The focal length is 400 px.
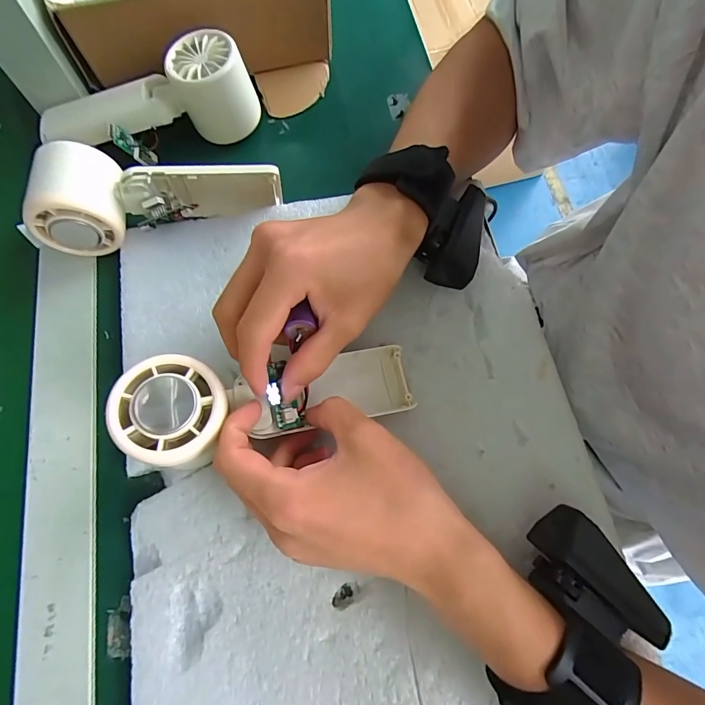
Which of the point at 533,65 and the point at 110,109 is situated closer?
the point at 533,65

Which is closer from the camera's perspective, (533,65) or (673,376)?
(673,376)

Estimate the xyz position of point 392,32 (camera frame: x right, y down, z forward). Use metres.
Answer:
(0.038, -0.306, 0.382)

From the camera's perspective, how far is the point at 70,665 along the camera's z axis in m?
0.218

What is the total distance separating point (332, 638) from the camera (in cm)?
21.8

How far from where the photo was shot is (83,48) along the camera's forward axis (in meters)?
0.301

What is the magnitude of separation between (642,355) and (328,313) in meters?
0.186

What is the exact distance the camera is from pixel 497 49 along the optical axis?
0.932ft

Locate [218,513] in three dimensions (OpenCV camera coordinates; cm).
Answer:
(-7.8, 9.4, 23.4)

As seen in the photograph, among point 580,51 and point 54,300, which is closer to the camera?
point 580,51

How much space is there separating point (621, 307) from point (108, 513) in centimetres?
33.6

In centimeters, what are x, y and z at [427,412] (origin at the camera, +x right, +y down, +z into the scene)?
(4.8, 3.9, 25.6)

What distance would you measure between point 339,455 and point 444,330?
126mm

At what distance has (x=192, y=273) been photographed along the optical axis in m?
0.285

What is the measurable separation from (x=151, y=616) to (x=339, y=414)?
5.95 inches

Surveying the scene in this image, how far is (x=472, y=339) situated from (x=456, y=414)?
0.176 feet

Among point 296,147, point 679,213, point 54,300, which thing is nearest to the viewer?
point 679,213

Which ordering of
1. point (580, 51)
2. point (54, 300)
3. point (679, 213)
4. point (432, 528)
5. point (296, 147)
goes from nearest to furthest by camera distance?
point (432, 528) < point (679, 213) < point (580, 51) < point (54, 300) < point (296, 147)

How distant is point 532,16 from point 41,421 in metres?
0.403

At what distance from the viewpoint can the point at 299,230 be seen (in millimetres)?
197

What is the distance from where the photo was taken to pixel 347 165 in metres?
0.363

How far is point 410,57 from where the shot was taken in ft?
1.201

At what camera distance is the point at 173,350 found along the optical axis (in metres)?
0.266
